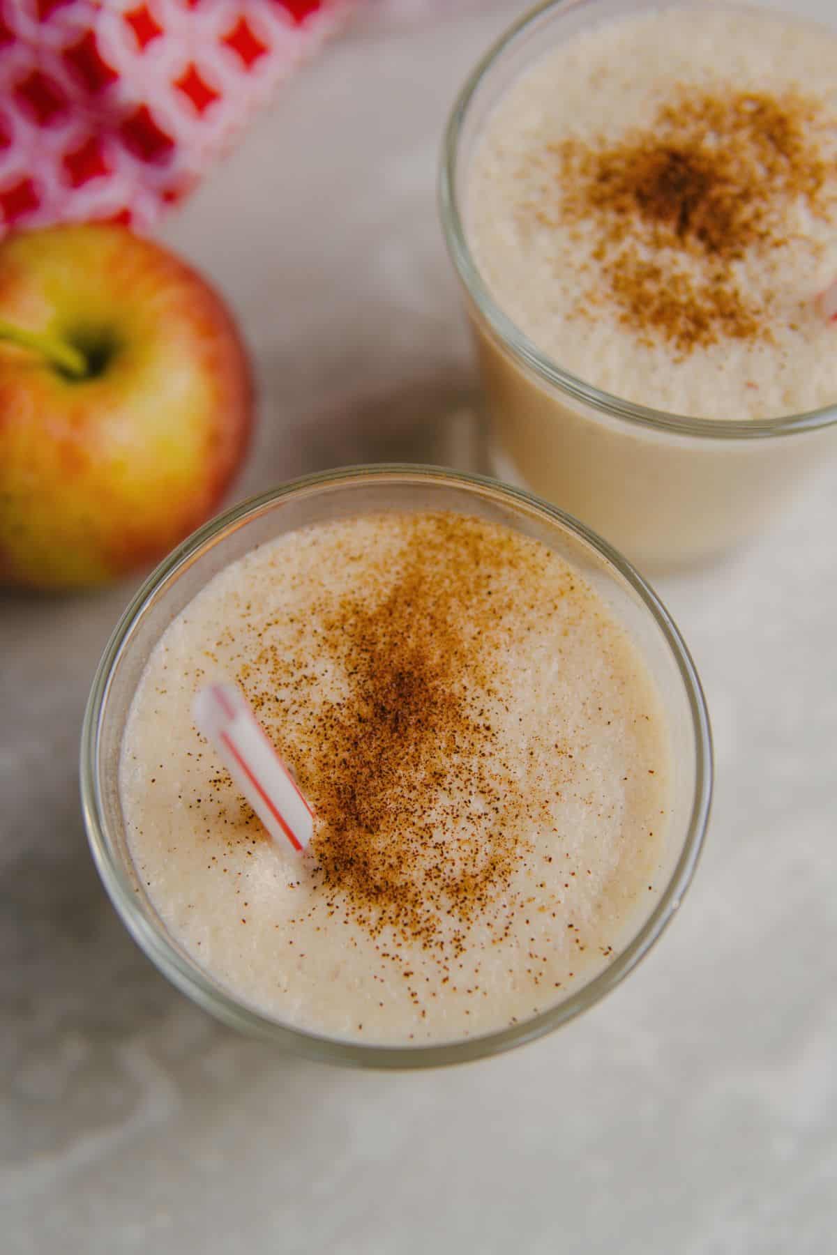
Tell me the distance from the camera to the red and white striped straw located at (254, 763). (Unit: inches) 8.8 inches
width of the clear glass tumbler located at (342, 506)? (Unit: inches) 3.3 inches
Edge to edge, how wide is the glass rim located at (300, 1035)? (Unit: inches) 3.3 inches
Is the apple smoothie located at (404, 781) more than 1 inch in width? (yes/no) Yes
Could you estimate how far the clear glass tumbler located at (342, 506) is from the camera? (Unit: inches) 10.6 inches
